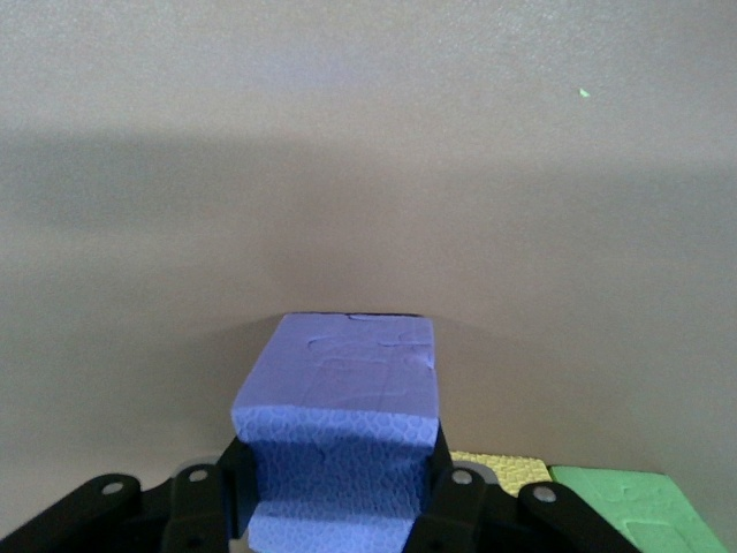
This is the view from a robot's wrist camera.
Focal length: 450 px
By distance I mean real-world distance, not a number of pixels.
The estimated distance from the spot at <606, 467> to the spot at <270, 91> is 8.7 inches.
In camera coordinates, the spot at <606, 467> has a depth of 8.3 inches.
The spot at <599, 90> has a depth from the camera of 5.8 inches.
